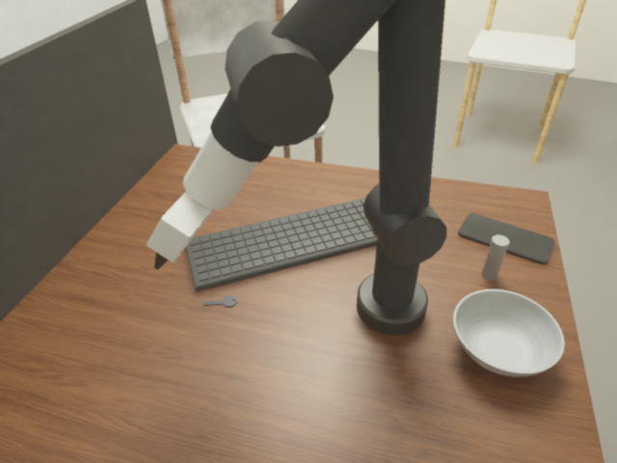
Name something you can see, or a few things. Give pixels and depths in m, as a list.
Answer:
- cylinder [495, 258]: 0.751 m
- bowl [508, 333]: 0.693 m

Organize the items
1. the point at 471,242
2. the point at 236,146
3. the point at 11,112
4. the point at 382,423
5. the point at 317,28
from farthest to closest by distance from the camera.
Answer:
1. the point at 471,242
2. the point at 11,112
3. the point at 382,423
4. the point at 236,146
5. the point at 317,28

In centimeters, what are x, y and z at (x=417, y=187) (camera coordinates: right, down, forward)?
(13.0, -5.2, 55.2)

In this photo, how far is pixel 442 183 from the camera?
1006mm

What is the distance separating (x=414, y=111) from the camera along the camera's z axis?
1.592 feet

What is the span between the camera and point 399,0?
0.42m

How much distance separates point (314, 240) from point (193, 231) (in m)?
0.41

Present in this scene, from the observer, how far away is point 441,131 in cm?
249.0

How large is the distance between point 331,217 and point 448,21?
2788 millimetres

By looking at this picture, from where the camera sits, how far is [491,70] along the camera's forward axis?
3129 mm

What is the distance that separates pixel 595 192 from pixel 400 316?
70.32 inches

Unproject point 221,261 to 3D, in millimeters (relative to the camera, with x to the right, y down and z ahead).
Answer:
(-151, 52, 805)

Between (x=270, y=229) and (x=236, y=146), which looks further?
(x=270, y=229)

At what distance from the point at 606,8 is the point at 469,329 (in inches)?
115.60

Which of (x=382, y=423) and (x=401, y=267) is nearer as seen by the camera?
(x=382, y=423)

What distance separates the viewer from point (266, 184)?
1015 mm

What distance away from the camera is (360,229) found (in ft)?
2.85

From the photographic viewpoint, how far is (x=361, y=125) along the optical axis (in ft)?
8.39
